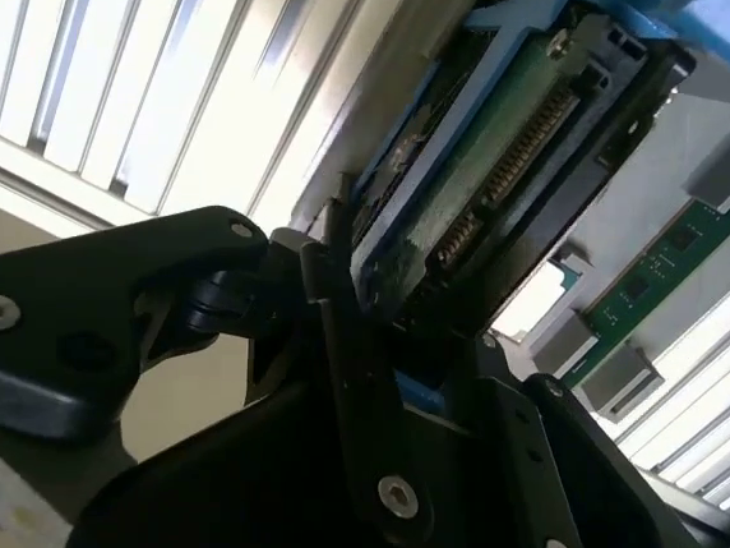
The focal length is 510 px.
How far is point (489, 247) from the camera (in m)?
0.109
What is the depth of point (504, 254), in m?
0.108
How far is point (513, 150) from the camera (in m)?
0.104
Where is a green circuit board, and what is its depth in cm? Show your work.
Pixel: (682, 248)
Edge pixels: (643, 252), (676, 286)
Span in pixels = √((676 - 643)² + (286 - 252)²) = 47 px
Actual span ≈ 2.1 cm
Distance from the camera = focal length · actual span / span in pixels = 510 · 2.1 / 47 = 22.8 cm
